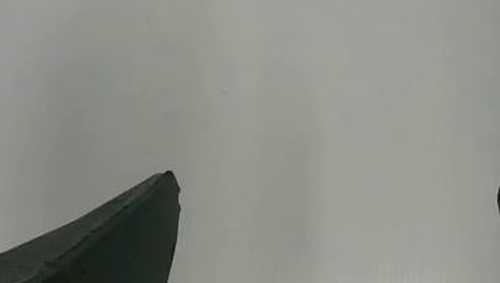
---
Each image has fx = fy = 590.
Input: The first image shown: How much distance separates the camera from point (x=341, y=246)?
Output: Around 14.2 in
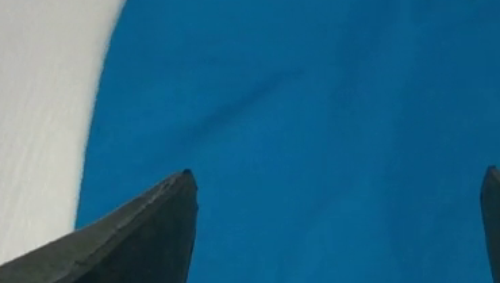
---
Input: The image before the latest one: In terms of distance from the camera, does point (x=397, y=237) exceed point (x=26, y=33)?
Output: Yes
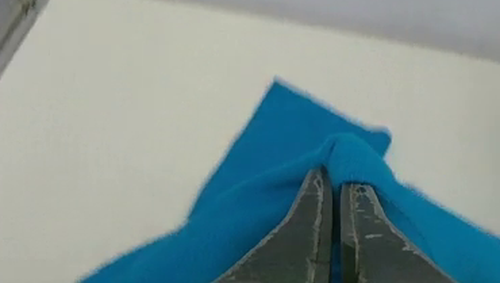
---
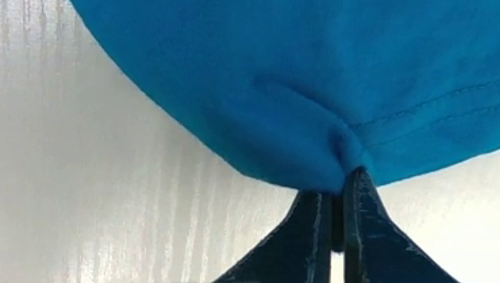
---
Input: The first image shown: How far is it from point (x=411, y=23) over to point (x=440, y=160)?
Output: Around 4.1 in
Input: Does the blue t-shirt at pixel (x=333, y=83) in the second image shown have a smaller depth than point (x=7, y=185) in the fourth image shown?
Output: No
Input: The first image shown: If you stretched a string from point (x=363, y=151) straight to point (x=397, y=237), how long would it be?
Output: Around 2.4 in
